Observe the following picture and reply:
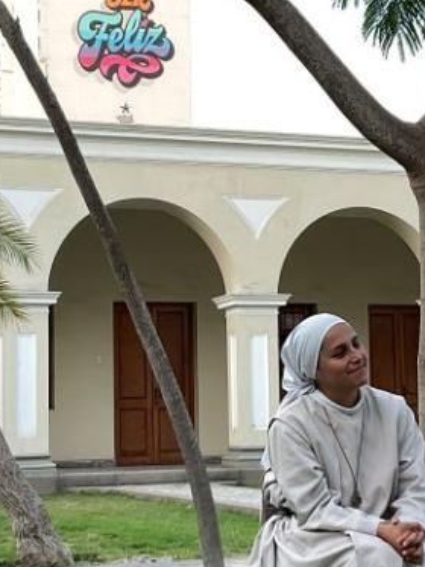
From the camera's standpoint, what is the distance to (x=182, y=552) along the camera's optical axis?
902cm

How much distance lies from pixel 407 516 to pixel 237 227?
1305 cm

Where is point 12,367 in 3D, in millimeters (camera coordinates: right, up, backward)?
(-2429, -1018, -16039)

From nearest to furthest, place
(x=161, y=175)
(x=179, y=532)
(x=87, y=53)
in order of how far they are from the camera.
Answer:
1. (x=179, y=532)
2. (x=161, y=175)
3. (x=87, y=53)

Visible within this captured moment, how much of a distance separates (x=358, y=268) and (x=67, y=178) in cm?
558

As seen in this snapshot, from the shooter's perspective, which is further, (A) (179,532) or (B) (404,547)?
(A) (179,532)

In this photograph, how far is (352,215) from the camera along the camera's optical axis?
60.4 ft

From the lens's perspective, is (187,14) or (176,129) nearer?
(176,129)

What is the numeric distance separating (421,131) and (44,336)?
11468mm

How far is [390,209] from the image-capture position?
58.1 ft

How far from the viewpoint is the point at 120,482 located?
55.1 feet

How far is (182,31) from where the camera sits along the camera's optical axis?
45282mm

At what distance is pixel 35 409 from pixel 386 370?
632cm

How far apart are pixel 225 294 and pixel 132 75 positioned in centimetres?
2828

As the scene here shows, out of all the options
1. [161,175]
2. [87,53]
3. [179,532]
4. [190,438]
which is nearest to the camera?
[190,438]

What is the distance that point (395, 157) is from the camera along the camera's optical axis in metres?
5.19

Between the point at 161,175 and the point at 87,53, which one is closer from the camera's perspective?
the point at 161,175

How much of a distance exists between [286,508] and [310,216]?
13.2 metres

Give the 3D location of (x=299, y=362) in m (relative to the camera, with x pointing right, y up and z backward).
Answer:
(0.29, -0.26, -4.36)

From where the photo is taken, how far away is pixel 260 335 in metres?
17.0

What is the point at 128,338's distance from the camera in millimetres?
19188

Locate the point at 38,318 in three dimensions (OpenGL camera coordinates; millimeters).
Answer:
(-2143, -432, -16246)

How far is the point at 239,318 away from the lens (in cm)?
1700
